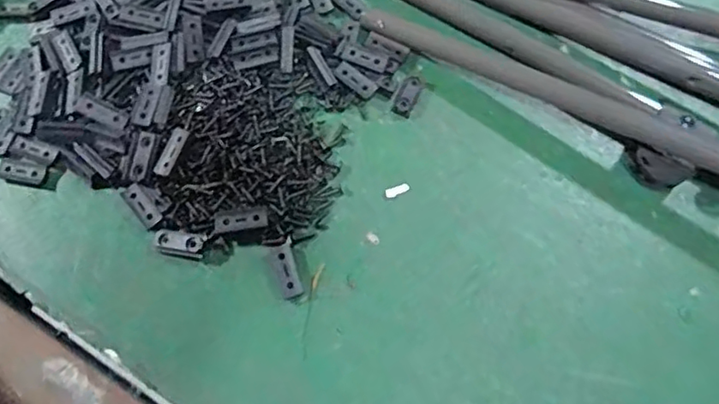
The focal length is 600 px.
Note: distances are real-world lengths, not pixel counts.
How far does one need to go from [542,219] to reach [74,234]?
32.5 cm

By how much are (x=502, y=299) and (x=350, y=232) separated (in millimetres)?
109

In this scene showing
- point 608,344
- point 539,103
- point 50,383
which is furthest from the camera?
point 539,103

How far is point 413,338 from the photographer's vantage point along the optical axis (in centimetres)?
39.9

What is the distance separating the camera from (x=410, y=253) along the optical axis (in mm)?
418

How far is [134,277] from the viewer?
404 millimetres

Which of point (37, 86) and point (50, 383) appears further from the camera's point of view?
point (37, 86)

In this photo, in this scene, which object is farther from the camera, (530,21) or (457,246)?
(530,21)

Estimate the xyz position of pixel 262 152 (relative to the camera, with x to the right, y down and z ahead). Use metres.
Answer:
(-0.070, -0.036, 0.427)

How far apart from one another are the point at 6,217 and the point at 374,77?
0.925 ft

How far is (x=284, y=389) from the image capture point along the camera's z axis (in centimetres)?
38.6

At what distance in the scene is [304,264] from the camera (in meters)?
0.412

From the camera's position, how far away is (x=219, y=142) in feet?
1.391

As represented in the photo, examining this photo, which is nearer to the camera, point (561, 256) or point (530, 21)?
point (561, 256)

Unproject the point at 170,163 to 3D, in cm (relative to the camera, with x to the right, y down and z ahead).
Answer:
(-13.1, -2.8, 40.9)

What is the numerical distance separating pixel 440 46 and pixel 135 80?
0.236 meters

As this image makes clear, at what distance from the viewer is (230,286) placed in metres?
0.407

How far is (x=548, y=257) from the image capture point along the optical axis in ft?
1.396

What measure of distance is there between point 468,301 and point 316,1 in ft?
0.848

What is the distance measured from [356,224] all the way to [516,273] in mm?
111

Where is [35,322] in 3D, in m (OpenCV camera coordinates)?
(-0.212, 0.077, 0.396)

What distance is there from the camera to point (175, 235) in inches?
15.91

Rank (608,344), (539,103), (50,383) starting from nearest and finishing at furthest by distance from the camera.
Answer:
(50,383) → (608,344) → (539,103)
